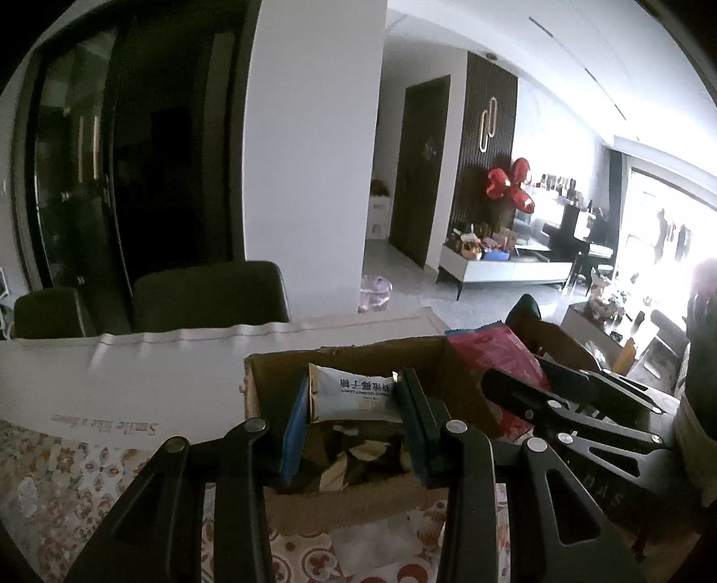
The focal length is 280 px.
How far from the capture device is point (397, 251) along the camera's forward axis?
332.3 centimetres

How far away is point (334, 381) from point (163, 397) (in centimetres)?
39.7

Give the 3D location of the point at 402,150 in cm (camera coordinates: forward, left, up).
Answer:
(302.6, -59.0, 193.2)

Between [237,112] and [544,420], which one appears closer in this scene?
[544,420]

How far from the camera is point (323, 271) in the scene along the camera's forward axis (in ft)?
4.618

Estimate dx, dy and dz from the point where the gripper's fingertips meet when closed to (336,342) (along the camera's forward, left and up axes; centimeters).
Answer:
(40.2, 3.7, -3.9)

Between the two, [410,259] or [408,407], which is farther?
[410,259]

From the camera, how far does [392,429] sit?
1.086 feet

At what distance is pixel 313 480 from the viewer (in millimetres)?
274

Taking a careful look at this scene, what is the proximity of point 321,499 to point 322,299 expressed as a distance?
4.463 ft

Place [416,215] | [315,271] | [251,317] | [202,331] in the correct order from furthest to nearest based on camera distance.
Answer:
[416,215] > [315,271] > [251,317] > [202,331]

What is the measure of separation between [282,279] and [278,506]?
20.03 inches

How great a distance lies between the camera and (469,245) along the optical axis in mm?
2153

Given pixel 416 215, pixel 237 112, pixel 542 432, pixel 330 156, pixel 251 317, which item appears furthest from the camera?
pixel 416 215

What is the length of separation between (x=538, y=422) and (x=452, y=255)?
7.846 ft

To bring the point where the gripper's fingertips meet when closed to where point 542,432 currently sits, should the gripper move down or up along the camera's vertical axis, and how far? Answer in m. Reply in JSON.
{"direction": "down", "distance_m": 0.022}

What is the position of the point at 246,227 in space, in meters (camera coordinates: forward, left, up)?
(1.157, 0.496, 0.352)

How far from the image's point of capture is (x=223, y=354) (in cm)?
46.6

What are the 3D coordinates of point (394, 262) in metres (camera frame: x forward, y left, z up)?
(3.022, -0.435, 0.473)

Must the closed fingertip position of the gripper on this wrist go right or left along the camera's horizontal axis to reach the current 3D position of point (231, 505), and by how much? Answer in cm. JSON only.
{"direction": "left", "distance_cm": 3.0}

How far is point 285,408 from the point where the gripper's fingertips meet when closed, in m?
0.045

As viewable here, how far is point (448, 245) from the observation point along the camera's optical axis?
2.375m

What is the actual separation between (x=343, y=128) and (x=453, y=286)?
1.938 metres

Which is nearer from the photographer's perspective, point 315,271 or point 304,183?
point 304,183

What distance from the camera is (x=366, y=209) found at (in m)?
1.306

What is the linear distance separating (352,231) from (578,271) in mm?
3417

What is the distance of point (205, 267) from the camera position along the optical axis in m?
0.547
